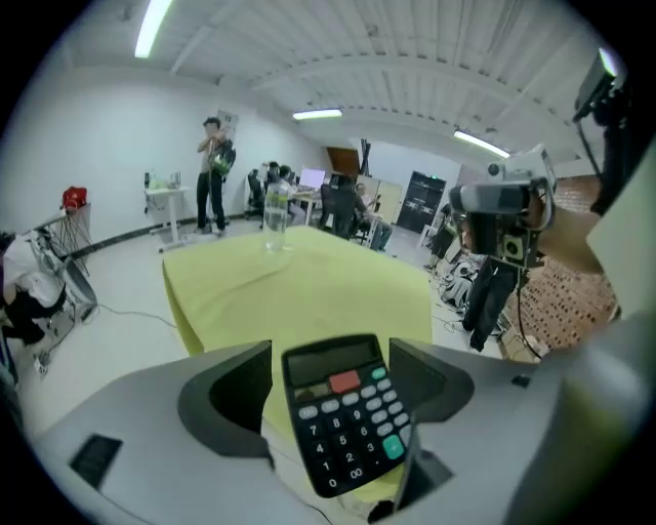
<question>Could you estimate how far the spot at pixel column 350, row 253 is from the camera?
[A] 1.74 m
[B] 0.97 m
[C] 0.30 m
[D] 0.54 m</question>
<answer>D</answer>
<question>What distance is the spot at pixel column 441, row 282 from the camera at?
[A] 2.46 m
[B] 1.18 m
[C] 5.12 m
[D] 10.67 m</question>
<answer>A</answer>
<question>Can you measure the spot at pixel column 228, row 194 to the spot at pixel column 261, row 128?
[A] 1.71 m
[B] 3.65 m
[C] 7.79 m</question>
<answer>A</answer>
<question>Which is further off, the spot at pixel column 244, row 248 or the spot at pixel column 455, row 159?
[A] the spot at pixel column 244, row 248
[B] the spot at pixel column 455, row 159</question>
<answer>B</answer>
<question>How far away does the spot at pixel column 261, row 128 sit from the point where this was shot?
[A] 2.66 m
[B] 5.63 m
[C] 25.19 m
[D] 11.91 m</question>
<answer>A</answer>
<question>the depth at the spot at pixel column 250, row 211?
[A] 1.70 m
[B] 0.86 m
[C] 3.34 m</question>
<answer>C</answer>
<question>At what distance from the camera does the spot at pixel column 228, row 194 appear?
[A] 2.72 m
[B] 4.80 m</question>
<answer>A</answer>
